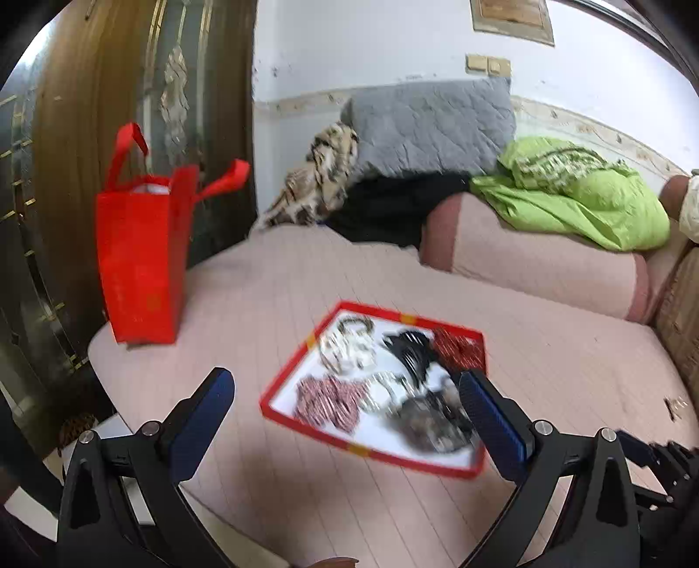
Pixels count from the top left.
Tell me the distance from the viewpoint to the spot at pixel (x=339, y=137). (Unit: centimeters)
about 85.2 cm
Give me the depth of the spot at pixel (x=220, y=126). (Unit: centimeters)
about 91.2 cm
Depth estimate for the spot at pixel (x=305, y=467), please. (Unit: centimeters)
about 24.7 cm
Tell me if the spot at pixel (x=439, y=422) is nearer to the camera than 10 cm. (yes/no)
no
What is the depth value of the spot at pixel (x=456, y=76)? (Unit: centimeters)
about 68.9 cm
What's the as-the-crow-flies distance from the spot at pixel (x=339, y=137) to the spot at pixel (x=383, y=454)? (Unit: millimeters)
about 948 mm
